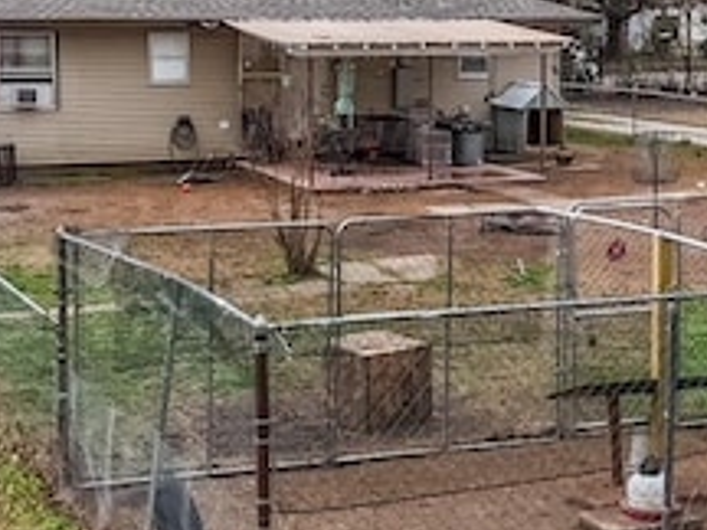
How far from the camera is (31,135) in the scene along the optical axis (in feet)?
84.8

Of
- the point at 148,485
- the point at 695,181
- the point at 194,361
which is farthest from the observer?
the point at 695,181

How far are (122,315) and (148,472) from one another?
2391 mm

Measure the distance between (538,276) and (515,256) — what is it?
4.90ft

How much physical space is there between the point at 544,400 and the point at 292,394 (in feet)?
5.71

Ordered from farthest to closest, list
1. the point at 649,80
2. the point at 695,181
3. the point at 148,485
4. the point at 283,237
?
1. the point at 649,80
2. the point at 695,181
3. the point at 283,237
4. the point at 148,485

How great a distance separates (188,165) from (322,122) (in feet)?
7.69

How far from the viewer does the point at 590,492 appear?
30.6ft

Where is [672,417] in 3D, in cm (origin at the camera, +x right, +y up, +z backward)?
(149, -71, -741)

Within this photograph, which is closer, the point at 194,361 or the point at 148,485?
the point at 148,485

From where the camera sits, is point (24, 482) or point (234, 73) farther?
point (234, 73)

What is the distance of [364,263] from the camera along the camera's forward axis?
17211 millimetres

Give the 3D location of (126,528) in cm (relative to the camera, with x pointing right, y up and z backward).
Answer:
(-119, -139, -867)

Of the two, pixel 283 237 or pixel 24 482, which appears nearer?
pixel 24 482

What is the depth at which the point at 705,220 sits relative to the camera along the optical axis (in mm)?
20051

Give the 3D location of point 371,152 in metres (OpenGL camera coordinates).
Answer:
(0.30, 1.81, -25.67)

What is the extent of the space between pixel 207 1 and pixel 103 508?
1867cm

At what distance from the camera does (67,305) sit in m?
9.62

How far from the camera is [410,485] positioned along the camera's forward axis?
955 centimetres

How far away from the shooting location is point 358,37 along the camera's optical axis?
2454 centimetres

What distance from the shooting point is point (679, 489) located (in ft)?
30.7

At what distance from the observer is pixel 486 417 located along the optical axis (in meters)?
10.8

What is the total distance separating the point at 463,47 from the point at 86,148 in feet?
20.5
